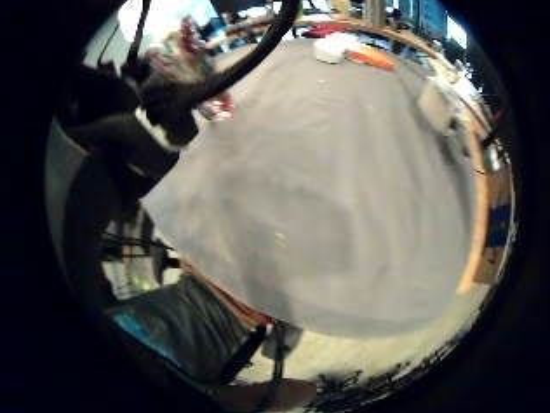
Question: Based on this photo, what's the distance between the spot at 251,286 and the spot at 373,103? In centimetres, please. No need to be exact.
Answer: It comes to 45 centimetres.

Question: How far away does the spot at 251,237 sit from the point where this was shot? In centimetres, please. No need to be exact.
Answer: The spot at 251,237 sits about 21 centimetres away.

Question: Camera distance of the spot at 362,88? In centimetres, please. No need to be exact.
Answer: Somewhere near 21 centimetres.

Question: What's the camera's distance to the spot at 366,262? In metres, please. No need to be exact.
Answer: 0.18 metres from the camera.

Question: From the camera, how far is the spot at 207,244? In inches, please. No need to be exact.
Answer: I'd say 9 inches.

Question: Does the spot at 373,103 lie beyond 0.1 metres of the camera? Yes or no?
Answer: yes

